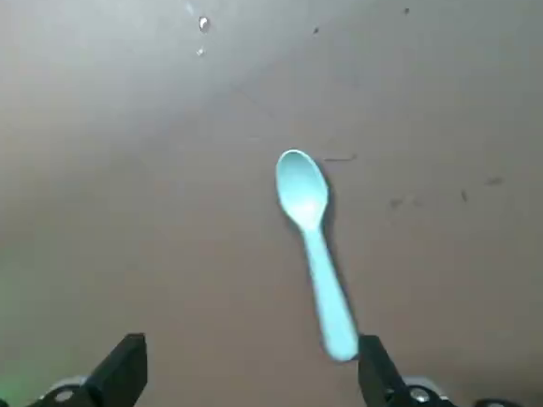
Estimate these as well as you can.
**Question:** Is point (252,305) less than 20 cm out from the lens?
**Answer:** no

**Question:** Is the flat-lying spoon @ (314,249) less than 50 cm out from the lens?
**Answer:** yes

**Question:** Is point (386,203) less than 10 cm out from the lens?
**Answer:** no

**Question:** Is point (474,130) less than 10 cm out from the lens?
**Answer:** no

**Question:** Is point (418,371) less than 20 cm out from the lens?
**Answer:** no

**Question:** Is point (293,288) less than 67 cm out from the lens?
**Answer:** yes

